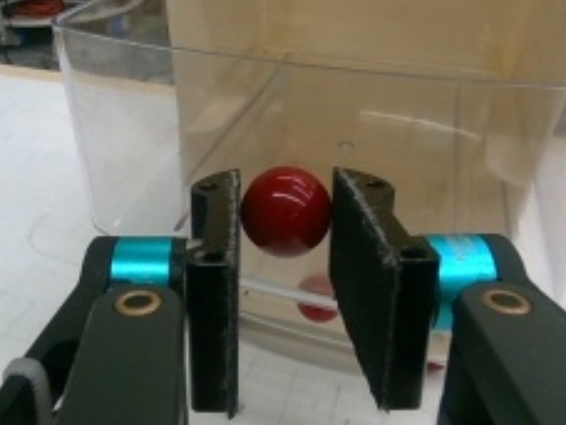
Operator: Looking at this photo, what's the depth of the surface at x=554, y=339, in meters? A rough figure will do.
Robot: Its depth is about 0.06 meters.
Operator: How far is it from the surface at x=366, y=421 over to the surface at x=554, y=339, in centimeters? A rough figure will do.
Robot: Around 17 centimeters, point to point.
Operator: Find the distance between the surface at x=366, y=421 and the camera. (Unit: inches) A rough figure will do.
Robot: Somewhere near 9 inches.
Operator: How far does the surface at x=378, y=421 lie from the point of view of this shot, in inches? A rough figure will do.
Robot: Around 9 inches.
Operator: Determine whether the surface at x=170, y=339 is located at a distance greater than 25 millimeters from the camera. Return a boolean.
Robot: True
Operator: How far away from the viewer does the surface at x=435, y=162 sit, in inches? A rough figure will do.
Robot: Roughly 5 inches from the viewpoint.
